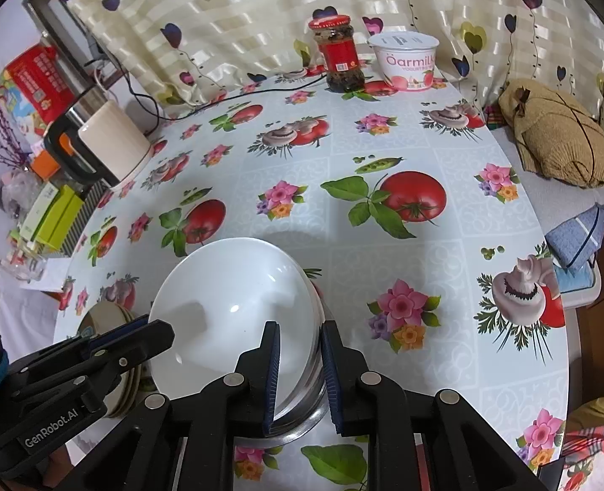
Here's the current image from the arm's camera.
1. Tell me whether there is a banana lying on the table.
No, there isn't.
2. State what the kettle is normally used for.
Boiling water.
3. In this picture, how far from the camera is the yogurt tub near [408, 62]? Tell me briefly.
Somewhere near 11.5 inches.
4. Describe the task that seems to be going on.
The gripper seems to be grasping or placing a white dish at the near side of the table.
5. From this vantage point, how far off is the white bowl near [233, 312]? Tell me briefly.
6.7 inches or so.
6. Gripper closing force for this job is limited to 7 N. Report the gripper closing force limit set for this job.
7 N
